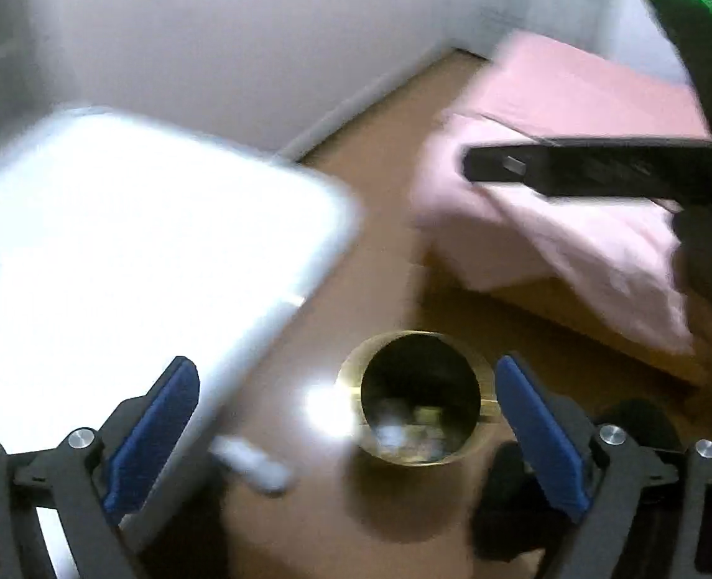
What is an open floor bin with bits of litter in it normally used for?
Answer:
Holding trash
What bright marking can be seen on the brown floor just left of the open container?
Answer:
There is a bright white spot of reflected light on the floor.
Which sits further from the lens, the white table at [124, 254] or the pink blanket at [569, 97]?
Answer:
the pink blanket
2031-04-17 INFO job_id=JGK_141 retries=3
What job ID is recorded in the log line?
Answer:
The job ID recorded is JGK_141.
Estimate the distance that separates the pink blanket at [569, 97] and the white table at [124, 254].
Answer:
136.1 centimetres
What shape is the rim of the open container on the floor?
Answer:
The rim of the container is round.
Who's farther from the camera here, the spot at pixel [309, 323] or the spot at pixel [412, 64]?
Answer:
the spot at pixel [412, 64]
